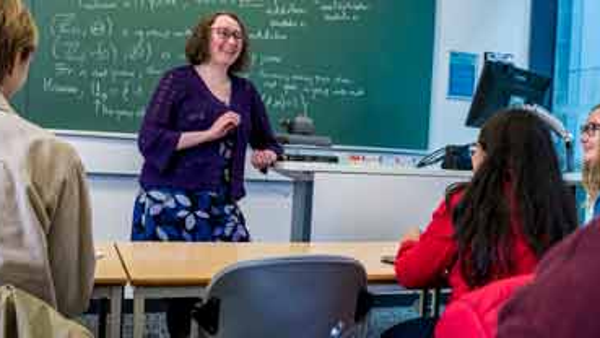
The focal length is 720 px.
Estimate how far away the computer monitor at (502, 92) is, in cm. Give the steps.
Endpoints: (471, 100), (549, 100)
Actual size ≈ 33.8 cm
Size in the image = 549 - 471 = 78 px
Depth = focal length · actual size / size in the image = 720 · 33.8 / 78 = 312.0 cm
